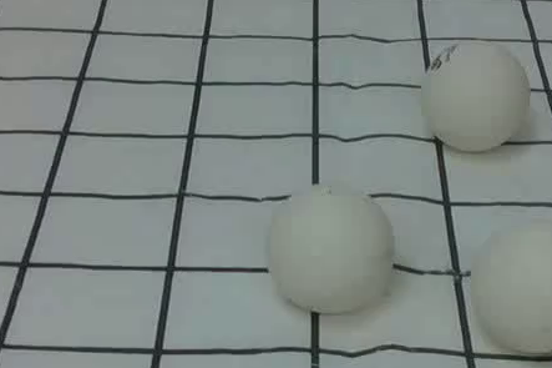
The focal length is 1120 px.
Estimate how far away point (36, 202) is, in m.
0.397
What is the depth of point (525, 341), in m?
0.328
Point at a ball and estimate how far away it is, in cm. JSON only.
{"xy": [475, 81], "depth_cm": 40.3}
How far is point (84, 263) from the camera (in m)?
0.369
